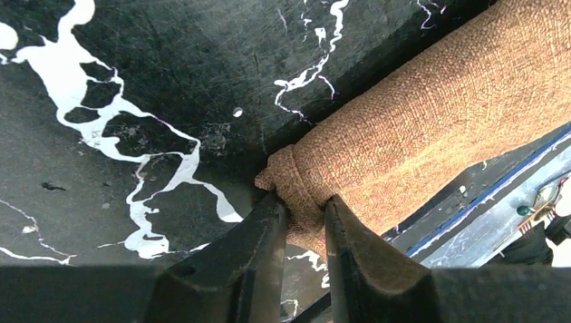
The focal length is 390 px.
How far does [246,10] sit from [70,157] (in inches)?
2.12

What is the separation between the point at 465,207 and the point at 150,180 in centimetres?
30.1

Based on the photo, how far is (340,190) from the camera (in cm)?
13.0

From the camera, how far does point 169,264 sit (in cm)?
15.2

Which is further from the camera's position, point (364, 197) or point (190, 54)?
point (364, 197)

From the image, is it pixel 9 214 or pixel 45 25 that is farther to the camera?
pixel 9 214

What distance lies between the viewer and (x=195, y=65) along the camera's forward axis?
0.094 meters

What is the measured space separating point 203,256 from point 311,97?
61 mm

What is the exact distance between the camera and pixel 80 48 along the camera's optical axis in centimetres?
7.8

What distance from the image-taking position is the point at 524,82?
114 mm

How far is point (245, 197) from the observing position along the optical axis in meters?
0.146

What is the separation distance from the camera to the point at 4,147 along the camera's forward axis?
0.085m

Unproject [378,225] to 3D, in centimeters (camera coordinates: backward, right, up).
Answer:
(-16.0, 3.8, -2.6)

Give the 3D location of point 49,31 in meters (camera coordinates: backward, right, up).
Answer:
(-0.073, -0.043, 0.024)

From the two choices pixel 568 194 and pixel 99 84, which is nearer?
pixel 99 84

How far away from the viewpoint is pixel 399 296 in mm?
42

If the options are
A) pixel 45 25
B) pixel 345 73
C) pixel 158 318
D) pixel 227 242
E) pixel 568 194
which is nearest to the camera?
pixel 158 318

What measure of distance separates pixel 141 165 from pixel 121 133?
0.043 ft

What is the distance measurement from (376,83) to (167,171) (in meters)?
0.075

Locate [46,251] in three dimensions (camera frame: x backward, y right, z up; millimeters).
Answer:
(-114, -67, -25)

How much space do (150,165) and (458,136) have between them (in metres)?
0.096

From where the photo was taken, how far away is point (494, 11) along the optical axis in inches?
4.53

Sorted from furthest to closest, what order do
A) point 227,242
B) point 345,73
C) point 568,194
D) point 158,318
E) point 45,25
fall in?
point 568,194, point 345,73, point 227,242, point 45,25, point 158,318
